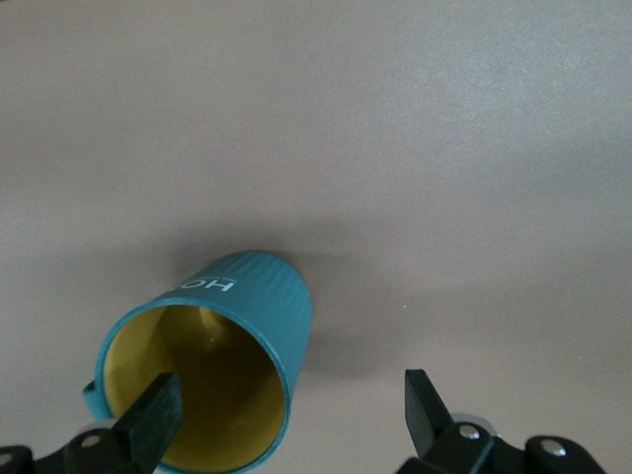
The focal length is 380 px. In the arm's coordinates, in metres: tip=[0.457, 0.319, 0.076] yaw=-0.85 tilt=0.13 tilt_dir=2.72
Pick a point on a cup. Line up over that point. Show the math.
Cup: at (229, 330)
Where the gripper would land: (293, 377)
Error right in the picture: about -0.049 m
Error up in the picture: about -0.006 m (measured in the arm's xy plane; from this camera angle, the point appears above the landing spot)
Picture right, in the arm's axes = (cos(yaw), sin(yaw)) = (cos(-0.85), sin(-0.85)) = (0.660, -0.751)
Picture up, in the arm's axes = (-sin(yaw), cos(yaw)) = (0.751, 0.660)
Move = error right * picture right + error up * picture up = -0.049 * (0.660, -0.751) + (-0.006) * (0.751, 0.660) = (-0.037, 0.033) m
Goal = tip + move = (0.457, 0.319) + (-0.037, 0.033) = (0.420, 0.352) m
Length of the move = sqrt((-0.037)^2 + 0.033^2) = 0.050 m
Lined up before the move (within 0.02 m)? 0.050 >= 0.02, so no
